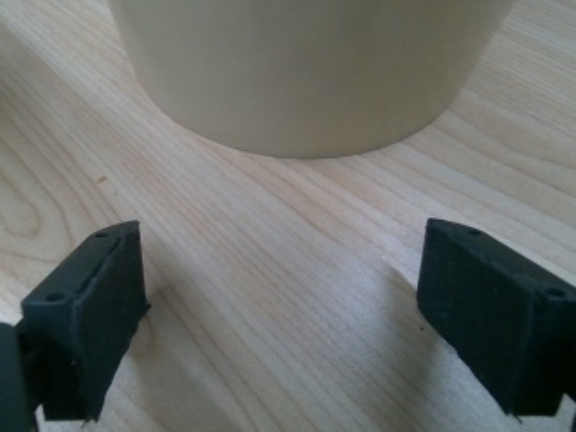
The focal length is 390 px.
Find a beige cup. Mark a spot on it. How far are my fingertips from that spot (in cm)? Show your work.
Where the fingertips would meet: pixel (278, 238), depth ≈ 11.2 cm
Beige cup: pixel (297, 78), depth ≈ 10.0 cm
Ahead = object depth − fingertip depth = 10.0 − 11.2 = -1.2 cm
Right of the fingertips ≈ 0.4 cm
Down from the fingertips ≈ -4.2 cm
Straight-line distance = √(ahead² + right² + down²) = √((-1.2)² + 0.4² + (-4.2)²) = 4.4 cm
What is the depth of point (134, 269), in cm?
8.4
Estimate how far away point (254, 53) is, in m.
0.095
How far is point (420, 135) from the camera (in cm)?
13.2
